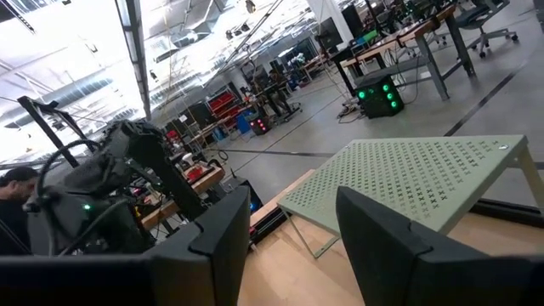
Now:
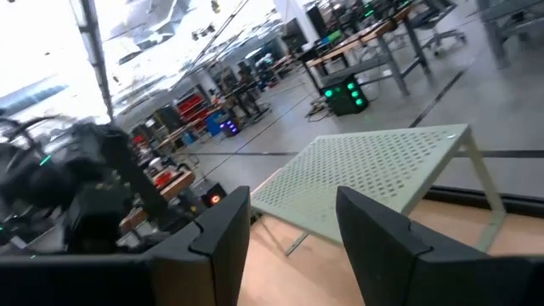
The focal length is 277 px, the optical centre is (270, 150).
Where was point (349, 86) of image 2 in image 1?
[384, 87]
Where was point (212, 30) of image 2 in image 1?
[247, 28]
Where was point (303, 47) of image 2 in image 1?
[338, 46]
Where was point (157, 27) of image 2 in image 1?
[194, 26]
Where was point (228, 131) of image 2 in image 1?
[258, 129]
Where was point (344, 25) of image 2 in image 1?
[381, 24]
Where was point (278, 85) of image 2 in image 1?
[309, 85]
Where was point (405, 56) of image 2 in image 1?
[446, 57]
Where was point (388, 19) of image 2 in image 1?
[429, 18]
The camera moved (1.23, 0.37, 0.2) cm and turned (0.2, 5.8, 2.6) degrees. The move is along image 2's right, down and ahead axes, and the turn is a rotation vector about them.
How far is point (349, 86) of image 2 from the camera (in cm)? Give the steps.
Same point in image 1: (384, 87)
Lens distortion: small
Without the rotation = (384, 87) rotated by (-0.2, -5.8, -2.6) degrees = (350, 86)
Parallax in x = 350 - 349 = 1 px, too small to triangulate
Estimated depth: about 342.9 cm
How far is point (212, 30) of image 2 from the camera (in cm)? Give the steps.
Same point in image 1: (247, 28)
Lens distortion: small
Without the rotation = (247, 28) rotated by (-0.2, -5.8, -2.6) degrees = (213, 29)
Parallax in x = 213 - 212 = 1 px, too small to triangulate
Estimated depth: about 507.8 cm
